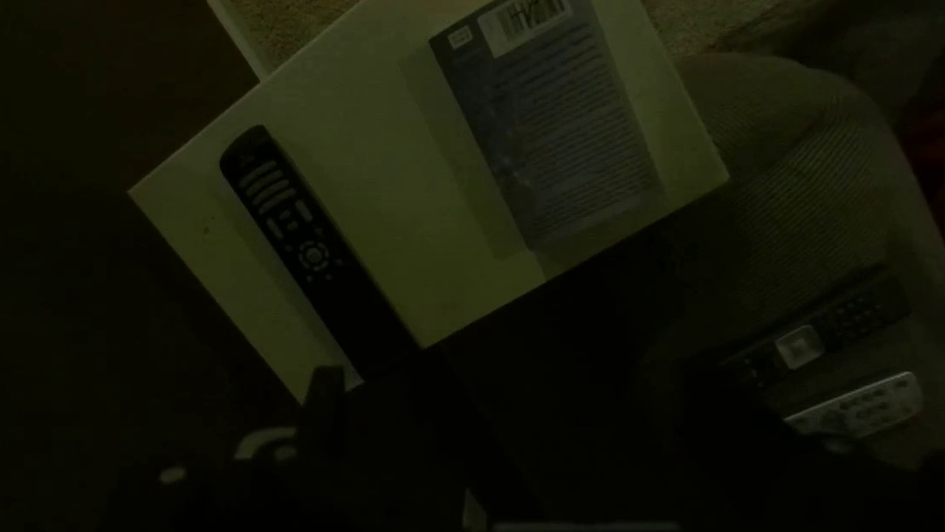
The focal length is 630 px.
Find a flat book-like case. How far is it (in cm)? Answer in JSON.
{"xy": [550, 129], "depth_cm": 44.1}
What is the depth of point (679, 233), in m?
0.568
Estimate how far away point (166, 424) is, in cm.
59.8
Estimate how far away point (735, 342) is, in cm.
57.9
